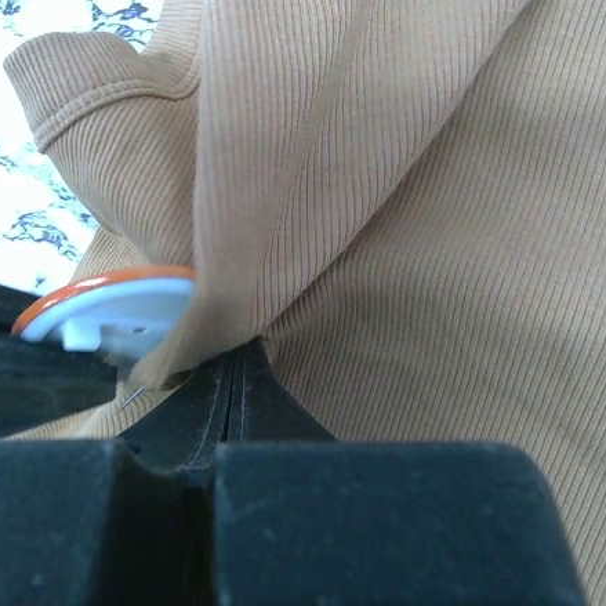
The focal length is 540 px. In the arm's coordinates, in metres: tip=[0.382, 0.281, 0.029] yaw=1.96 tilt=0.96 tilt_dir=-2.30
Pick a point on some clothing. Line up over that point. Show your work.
Clothing: at (412, 153)
Spot straight below the gripper: (238, 349)
Gap right in the picture ≈ 0.050 m
Gap up in the picture ≈ 0.046 m
Picture right, in the arm's axes = (cos(yaw), sin(yaw)) = (cos(1.96), sin(1.96)) = (-0.379, 0.925)
Picture up, in the arm's axes = (-sin(yaw), cos(yaw)) = (-0.925, -0.379)
Move = gap right × picture right + gap up × picture up = 0.050 × (-0.379, 0.925) + 0.046 × (-0.925, -0.379) = (-0.062, 0.029) m
Goal = tip + move = (0.382, 0.281) + (-0.062, 0.029) = (0.320, 0.310) m
Distance to move = √((-0.062)² + 0.029²) = 0.068 m
Lined up before the move (within 0.02 m)? 0.068 ≥ 0.02, so no
